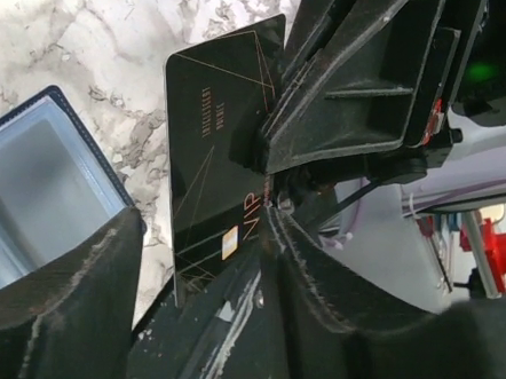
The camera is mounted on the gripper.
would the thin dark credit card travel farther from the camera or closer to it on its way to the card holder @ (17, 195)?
Farther
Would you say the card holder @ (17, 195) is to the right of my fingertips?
No
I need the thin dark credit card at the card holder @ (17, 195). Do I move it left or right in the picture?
Left
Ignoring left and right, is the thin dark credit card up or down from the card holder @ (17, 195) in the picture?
Up
